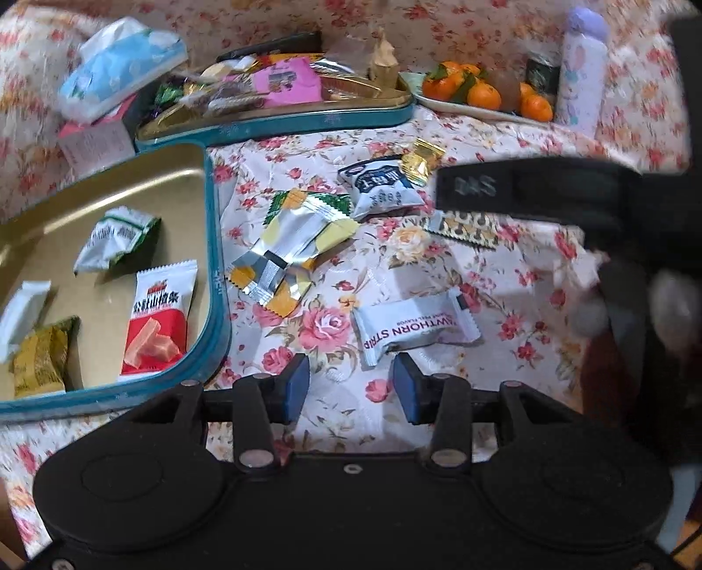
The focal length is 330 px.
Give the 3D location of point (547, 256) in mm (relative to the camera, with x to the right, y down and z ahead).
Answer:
(140, -21, 208)

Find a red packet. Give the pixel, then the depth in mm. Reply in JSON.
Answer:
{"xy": [156, 316], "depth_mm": 162}

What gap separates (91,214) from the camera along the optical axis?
22.7cm

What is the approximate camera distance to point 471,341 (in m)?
0.165

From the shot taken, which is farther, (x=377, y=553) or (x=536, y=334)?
(x=536, y=334)

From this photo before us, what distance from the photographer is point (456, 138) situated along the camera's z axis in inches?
11.67

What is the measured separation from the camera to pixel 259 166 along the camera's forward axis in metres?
0.253

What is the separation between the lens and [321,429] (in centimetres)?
14.5

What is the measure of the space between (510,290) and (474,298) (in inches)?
1.09

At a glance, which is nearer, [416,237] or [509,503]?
[509,503]

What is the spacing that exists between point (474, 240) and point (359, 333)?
10.0 cm

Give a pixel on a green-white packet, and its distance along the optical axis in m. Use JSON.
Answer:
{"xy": [116, 239], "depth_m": 0.170}

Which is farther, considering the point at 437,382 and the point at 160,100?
the point at 160,100

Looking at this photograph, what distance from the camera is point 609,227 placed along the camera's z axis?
63 millimetres

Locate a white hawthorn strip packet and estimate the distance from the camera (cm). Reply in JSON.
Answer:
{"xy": [413, 327], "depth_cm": 16.3}

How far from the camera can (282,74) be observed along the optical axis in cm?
27.7

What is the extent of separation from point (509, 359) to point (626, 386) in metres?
0.092

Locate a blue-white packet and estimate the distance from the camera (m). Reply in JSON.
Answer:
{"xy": [382, 187], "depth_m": 0.210}

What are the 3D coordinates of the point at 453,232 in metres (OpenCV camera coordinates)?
(0.067, -0.036, 0.212)

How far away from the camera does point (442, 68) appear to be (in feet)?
1.005

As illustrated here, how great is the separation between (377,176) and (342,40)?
0.277 meters
